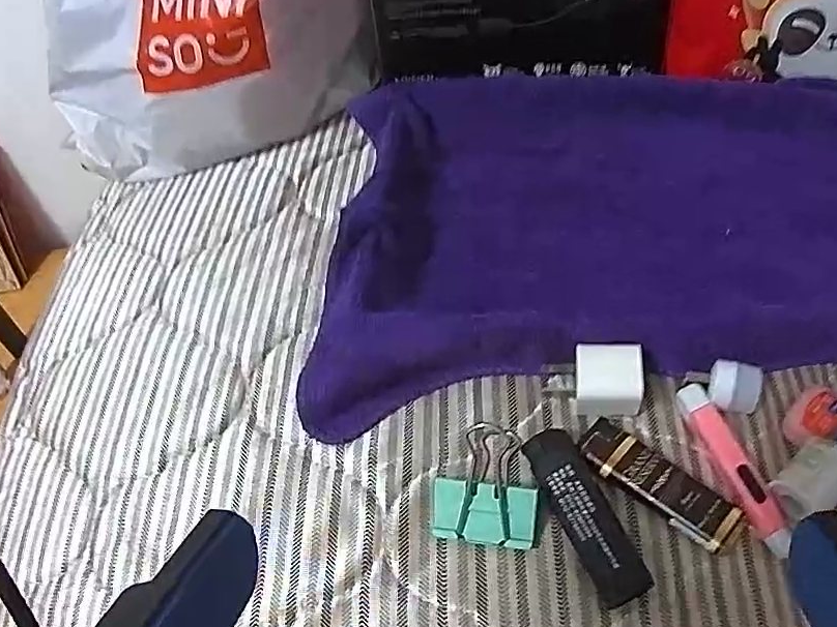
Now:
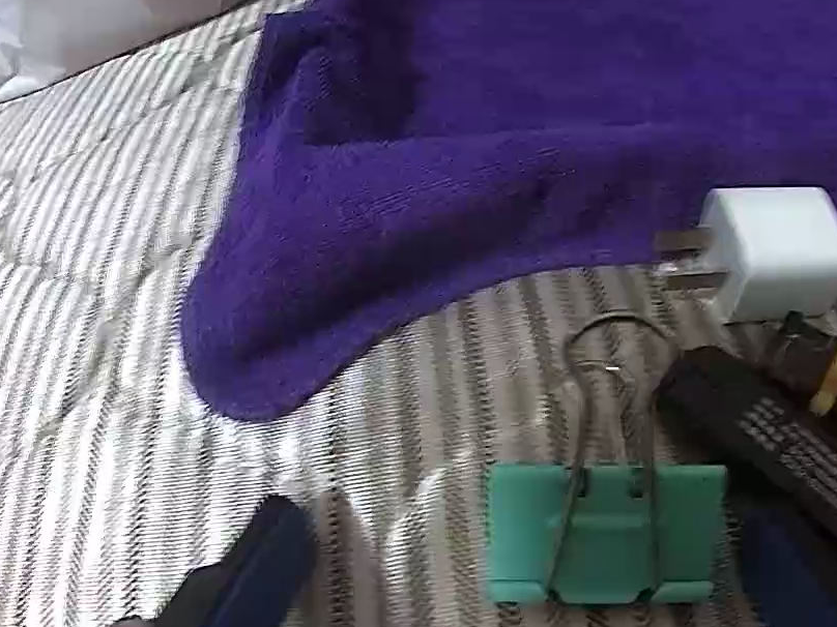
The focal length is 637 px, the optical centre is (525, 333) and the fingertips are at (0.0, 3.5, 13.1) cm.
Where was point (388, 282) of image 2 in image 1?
[405, 378]
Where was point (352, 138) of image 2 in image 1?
[388, 306]
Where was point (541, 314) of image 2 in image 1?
[481, 400]
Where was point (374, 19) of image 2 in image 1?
[406, 191]
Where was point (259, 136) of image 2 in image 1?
[338, 285]
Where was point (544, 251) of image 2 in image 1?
[487, 366]
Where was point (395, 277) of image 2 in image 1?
[408, 376]
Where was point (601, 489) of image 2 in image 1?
[481, 493]
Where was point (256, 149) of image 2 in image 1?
[336, 294]
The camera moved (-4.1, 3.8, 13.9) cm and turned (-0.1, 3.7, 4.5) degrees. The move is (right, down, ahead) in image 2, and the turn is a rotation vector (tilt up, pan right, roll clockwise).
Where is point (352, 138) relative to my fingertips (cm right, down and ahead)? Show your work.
In image 1: (388, 306)
Lens distortion: small
Corrected for the turn = (388, 306) rotated by (0.1, -3.7, -4.5) degrees = (343, 317)
Parallax in y = 317 − 138 = 179 px
Pixels from centre = 317 − 333 = -16 px
Depth = (focal length × move down − pixels from centre × move ahead) ÷ parallax = (637 × 3.8 − (-16) × 13.9) ÷ 179 = (2420.6 − (-222.4)) ÷ 179 = 2643 ÷ 179 = 14.8 cm
Right of the camera ≈ -4.2 cm
Down from the camera ≈ -4.8 cm
From the fingertips = (right, down, depth) − fingertips = (-4.2, -4.8, 14.8) − (0.0, 3.5, 13.1) = (-4.2, -8.3, 1.7) cm
Would the fingertips close on that exact spot? no
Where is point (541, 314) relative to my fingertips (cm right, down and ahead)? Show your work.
In image 1: (481, 400)
Lens distortion: small
Corrected for the turn = (481, 400) rotated by (0.1, -3.7, -4.5) degrees = (445, 404)
Parallax in x = 445 − 541 = -96 px
Pixels from centre = 445 − 525 = -80 px
Depth = (focal length × move right − pixels from centre × move ahead) ÷ parallax = (637 × (-4.1) − (-80) × 13.9) ÷ (-96) = (-2611.7 − (-1112)) ÷ (-96) = -1499.7 ÷ (-96) = 15.6 cm
Right of the camera = (x − centre x) × depth ÷ focal length = (541 − 525) × 15.6 ÷ 637 = 0.4 cm
Down from the camera = (y − centre y) × depth ÷ focal length = (314 − 333) × 15.6 ÷ 637 = -0.5 cm
From the fingertips = (right, down, depth) − fingertips = (0.4, -0.5, 15.6) − (0.0, 3.5, 13.1) = (0.4, -4.0, 2.5) cm
Would the fingertips close on that exact spot? no
